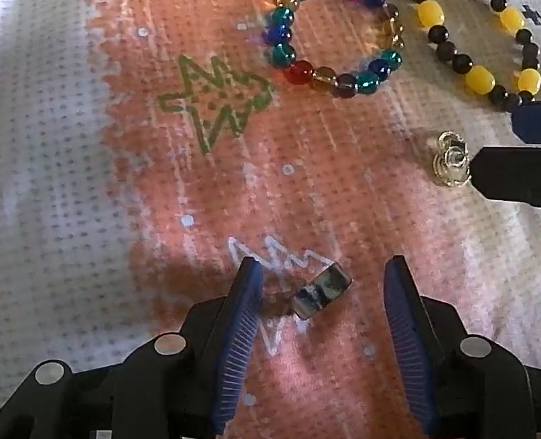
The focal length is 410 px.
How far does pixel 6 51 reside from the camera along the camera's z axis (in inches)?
4.96

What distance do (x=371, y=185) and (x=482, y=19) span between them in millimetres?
124

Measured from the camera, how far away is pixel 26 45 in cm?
12.8

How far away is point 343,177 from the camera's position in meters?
0.145

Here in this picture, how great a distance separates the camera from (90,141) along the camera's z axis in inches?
5.01

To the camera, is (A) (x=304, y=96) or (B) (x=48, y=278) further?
(A) (x=304, y=96)

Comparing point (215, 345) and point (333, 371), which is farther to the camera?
point (333, 371)

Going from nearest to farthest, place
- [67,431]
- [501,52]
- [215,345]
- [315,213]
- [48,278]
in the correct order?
[67,431] < [215,345] < [48,278] < [315,213] < [501,52]

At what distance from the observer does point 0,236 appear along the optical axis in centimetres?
11.3

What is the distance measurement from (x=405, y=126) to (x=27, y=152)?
14.3 cm

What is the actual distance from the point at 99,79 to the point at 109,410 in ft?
0.359

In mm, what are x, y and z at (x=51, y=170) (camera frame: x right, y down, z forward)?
(-73, -14, 122)

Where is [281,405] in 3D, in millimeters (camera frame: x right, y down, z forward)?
(2, 60, 122)

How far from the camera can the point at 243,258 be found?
12.2 cm

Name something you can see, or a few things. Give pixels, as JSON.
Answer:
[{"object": "silver ring", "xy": [317, 297]}]

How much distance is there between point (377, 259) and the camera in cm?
14.0

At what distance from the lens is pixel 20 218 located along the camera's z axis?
0.381ft

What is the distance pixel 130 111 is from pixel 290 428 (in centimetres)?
11.7
